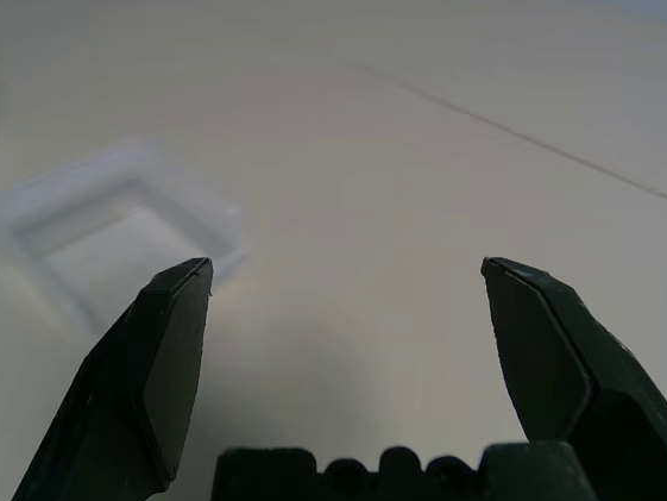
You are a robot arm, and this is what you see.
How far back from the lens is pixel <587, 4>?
28.2in

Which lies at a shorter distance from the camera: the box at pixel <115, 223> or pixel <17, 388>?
Pixel <17, 388>

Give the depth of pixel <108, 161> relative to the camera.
12.9in

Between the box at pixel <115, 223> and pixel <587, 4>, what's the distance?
30.0in

